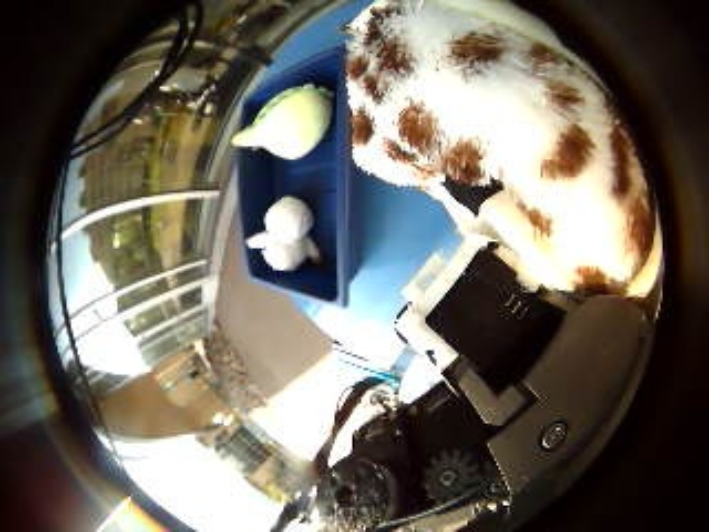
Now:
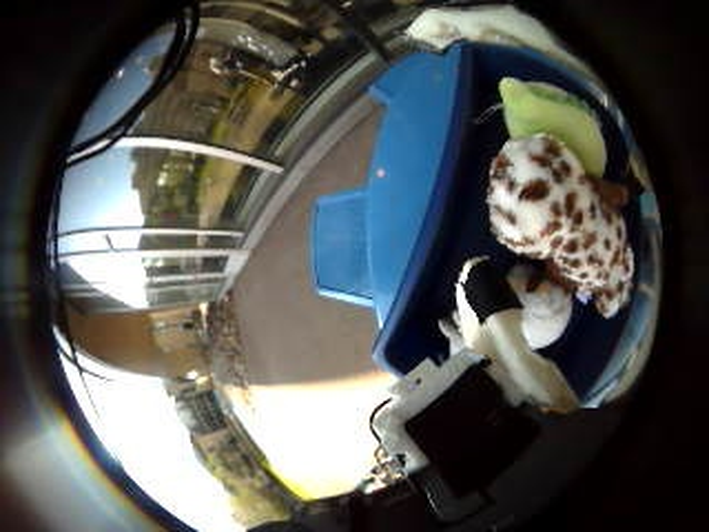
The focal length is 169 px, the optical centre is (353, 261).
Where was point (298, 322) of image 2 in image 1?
[279, 319]
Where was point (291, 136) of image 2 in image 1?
[218, 158]
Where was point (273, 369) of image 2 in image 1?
[279, 372]
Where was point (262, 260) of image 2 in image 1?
[230, 278]
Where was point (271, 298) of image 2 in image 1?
[250, 308]
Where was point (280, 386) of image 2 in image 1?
[291, 386]
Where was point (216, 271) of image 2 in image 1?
[195, 305]
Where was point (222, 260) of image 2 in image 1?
[197, 292]
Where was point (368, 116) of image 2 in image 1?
hidden
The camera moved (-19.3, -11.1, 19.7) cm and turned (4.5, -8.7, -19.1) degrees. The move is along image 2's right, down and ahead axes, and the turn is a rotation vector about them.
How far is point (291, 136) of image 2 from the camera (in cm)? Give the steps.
In image 1: (218, 158)
Lens distortion: too large to triangulate
Depth ≈ 120.9 cm
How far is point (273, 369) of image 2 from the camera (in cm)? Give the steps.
In image 1: (279, 372)
Lens distortion: too large to triangulate
Depth ≈ 219.3 cm
